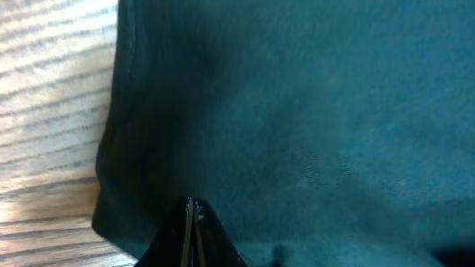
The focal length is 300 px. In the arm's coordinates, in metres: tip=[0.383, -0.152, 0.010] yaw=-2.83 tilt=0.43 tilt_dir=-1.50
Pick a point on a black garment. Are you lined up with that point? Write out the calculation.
Black garment: pixel (297, 112)
Where the gripper would land: (186, 192)
Gap right in the picture ≈ 0.045 m
Gap up in the picture ≈ 0.031 m
Picture right, in the arm's axes = (cos(yaw), sin(yaw)) = (cos(-2.83), sin(-2.83)) = (-0.952, -0.307)
Picture up, in the arm's axes = (-sin(yaw), cos(yaw)) = (0.307, -0.952)
Move = gap right * picture right + gap up * picture up = 0.045 * (-0.952, -0.307) + 0.031 * (0.307, -0.952) = (-0.033, -0.043) m
Goal = tip + move = (0.383, -0.152) + (-0.033, -0.043) = (0.350, -0.195) m
Distance to move = sqrt((-0.033)^2 + (-0.043)^2) = 0.054 m
Lined up (within 0.02 m)? 0.054 >= 0.02, so no
